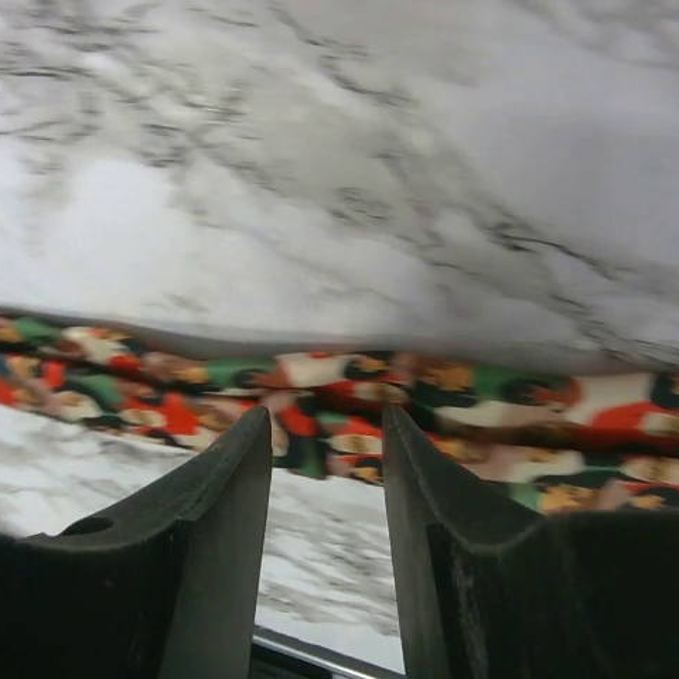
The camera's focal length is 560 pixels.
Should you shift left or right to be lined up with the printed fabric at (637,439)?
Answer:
The printed fabric at (637,439)? right.
